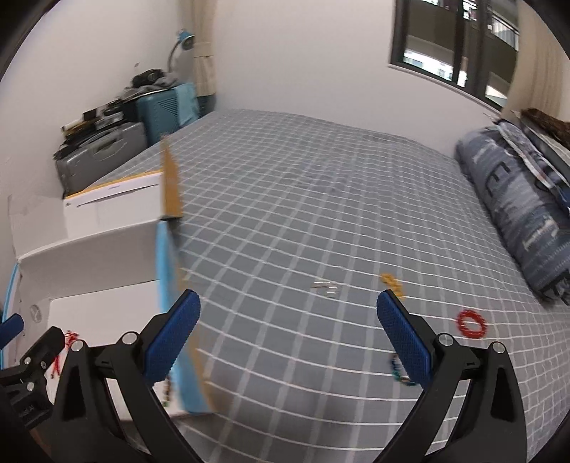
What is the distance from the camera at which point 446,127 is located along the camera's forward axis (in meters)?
0.827

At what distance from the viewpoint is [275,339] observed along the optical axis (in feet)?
0.883

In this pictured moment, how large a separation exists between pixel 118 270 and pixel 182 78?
1268mm

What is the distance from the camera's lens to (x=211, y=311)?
0.290 meters

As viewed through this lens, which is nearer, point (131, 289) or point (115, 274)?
point (115, 274)

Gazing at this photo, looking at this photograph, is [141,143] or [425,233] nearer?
[425,233]

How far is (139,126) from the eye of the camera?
73.8 centimetres

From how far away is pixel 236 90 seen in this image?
1049 millimetres

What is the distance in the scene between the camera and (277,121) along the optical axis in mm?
985

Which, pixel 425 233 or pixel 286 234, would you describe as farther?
pixel 425 233

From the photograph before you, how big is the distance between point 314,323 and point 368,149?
32.00 inches

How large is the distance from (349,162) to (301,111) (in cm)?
48.9

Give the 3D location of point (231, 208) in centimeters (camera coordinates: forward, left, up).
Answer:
(49.7, 13.9, 5.6)

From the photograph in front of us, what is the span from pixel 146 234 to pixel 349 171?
0.654 m

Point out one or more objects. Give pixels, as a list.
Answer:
- folded blue quilt [517, 214]
- red bracelet [472, 323]
- multicolour bracelet [398, 372]
- box [89, 249]

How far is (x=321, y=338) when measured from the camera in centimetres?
27.4

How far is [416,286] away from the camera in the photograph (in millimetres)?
357

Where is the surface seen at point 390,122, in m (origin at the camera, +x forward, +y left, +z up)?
(0.933, -0.500, 0.556)
